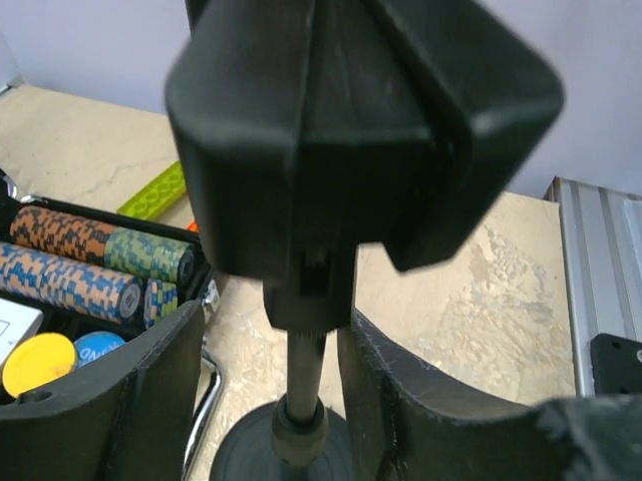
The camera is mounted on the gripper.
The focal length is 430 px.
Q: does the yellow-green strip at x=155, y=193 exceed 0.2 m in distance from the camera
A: Yes.
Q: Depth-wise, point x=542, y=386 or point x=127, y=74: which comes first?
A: Point x=542, y=386.
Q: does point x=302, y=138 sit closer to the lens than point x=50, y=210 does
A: Yes.
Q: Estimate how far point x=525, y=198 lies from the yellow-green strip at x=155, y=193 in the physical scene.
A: 0.390 m.
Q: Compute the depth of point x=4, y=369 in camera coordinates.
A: 0.289 m.
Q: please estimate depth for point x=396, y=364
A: 0.094 m.
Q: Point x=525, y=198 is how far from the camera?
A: 0.484 m.
